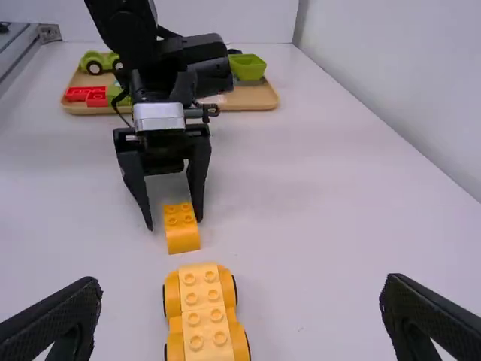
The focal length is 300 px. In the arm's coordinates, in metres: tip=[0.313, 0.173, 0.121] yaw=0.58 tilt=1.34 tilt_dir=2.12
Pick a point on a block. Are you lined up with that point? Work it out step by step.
Block: at (183, 236)
Spot straight below the gripper: below the image
Offset right in the image: about -0.045 m
Offset up in the image: about 0.139 m
Image right, in the arm's axes = (cos(yaw), sin(yaw)) = (cos(0.58), sin(0.58)) = (0.836, 0.548)
Image up, in the arm's axes = (-sin(yaw), cos(yaw)) = (-0.548, 0.836)
Move = offset right * image right + offset up * image up = -0.045 * (0.836, 0.548) + 0.139 * (-0.548, 0.836) = (-0.114, 0.092) m
New position = tip + move = (0.313, 0.173) + (-0.114, 0.092) = (0.199, 0.265) m
Length of the move = sqrt((-0.114)^2 + 0.092^2) = 0.146 m
Lined up (within 0.02 m)? 0.146 >= 0.02, so no
